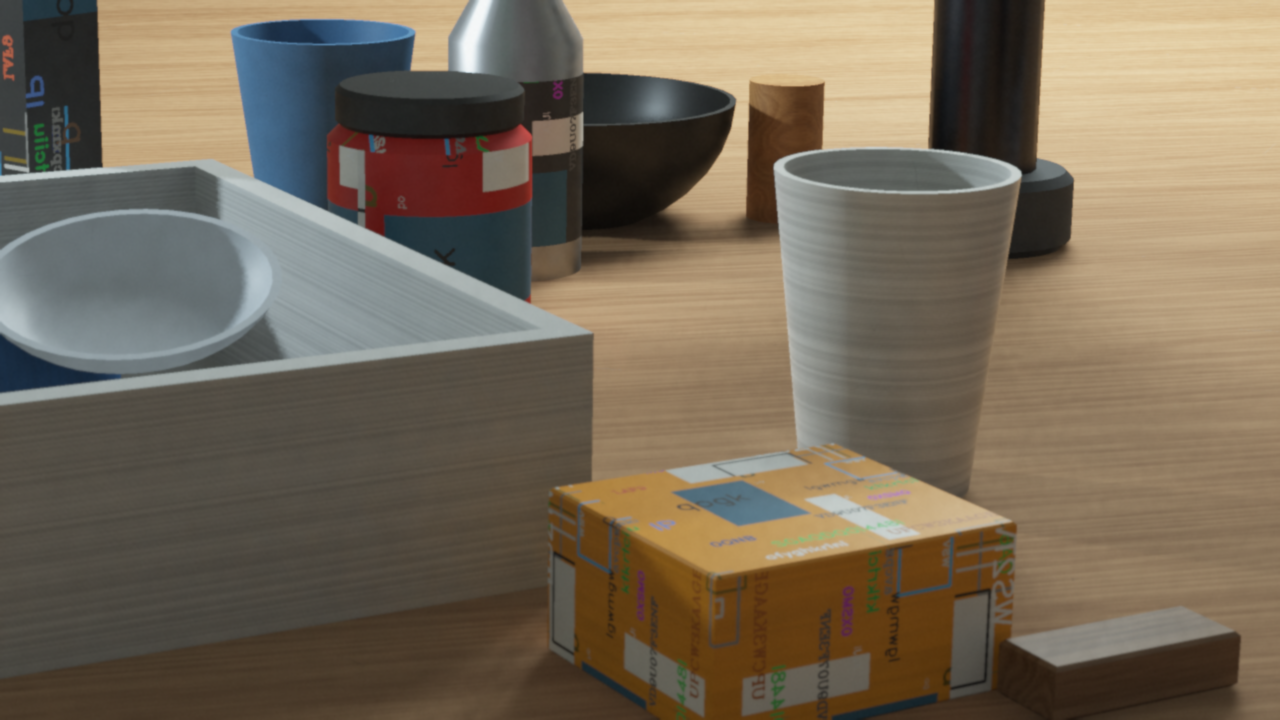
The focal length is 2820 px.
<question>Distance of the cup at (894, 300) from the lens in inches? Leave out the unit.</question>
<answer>34.6</answer>
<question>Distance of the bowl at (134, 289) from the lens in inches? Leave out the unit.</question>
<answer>35.2</answer>
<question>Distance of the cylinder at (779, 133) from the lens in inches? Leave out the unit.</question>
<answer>52.1</answer>
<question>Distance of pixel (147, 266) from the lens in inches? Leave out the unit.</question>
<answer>35.6</answer>
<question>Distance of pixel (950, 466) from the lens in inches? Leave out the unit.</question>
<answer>35.7</answer>
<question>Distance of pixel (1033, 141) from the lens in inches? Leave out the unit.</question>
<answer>50.3</answer>
